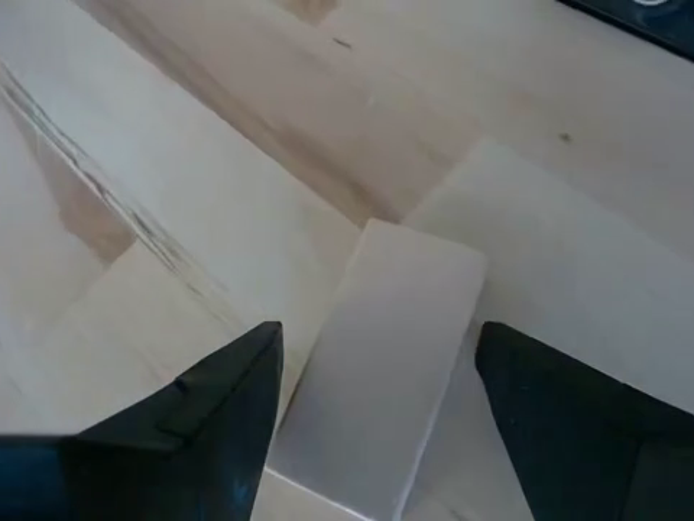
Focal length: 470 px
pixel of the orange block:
Orange block not found.
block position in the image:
column 380, row 361
